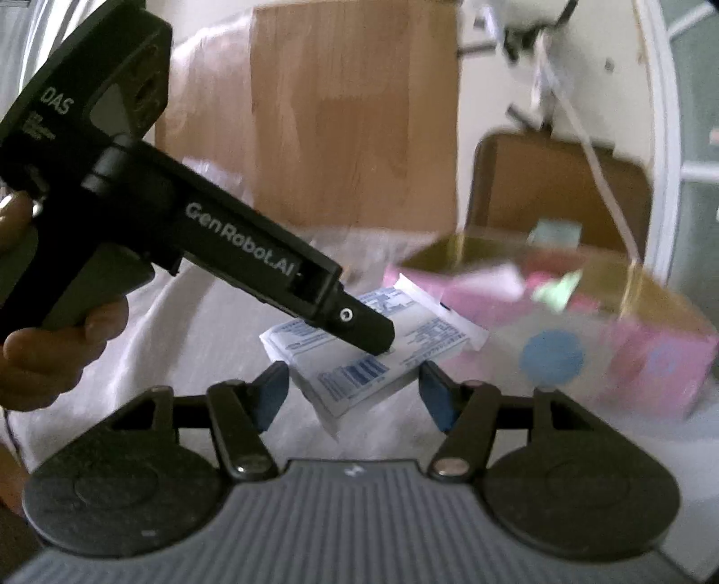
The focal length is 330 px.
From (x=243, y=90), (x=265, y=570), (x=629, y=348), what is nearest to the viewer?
(x=265, y=570)

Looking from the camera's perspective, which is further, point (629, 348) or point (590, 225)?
point (590, 225)

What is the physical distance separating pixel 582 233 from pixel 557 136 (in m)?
0.174

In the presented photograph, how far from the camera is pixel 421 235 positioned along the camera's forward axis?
590mm

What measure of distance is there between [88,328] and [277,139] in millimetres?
599

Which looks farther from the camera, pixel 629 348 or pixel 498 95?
pixel 498 95

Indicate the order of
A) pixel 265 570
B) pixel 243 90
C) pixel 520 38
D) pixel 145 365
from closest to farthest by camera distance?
pixel 265 570
pixel 145 365
pixel 520 38
pixel 243 90

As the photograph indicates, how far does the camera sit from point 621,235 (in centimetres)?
44.3

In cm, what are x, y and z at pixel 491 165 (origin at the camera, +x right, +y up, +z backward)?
(23.1, 21.5, -49.0)

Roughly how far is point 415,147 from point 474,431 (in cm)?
55.5

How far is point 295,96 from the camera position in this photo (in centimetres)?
54.8

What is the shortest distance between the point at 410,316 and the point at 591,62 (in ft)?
2.071

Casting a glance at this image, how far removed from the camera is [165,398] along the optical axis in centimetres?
7.7

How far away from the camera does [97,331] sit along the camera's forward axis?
0.304 feet

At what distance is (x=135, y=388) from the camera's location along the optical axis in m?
0.201

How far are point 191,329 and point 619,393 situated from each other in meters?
0.370

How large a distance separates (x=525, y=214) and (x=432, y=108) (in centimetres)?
24.1

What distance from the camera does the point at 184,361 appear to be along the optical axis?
0.800 feet

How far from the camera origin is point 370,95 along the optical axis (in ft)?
1.694

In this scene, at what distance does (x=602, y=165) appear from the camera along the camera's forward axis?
1.374 ft

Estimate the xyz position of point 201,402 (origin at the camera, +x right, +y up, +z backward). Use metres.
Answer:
(-0.042, -0.030, -0.082)

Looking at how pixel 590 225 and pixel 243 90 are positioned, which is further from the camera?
pixel 243 90

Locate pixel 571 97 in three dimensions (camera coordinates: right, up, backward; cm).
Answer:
(38.5, 34.6, -41.2)
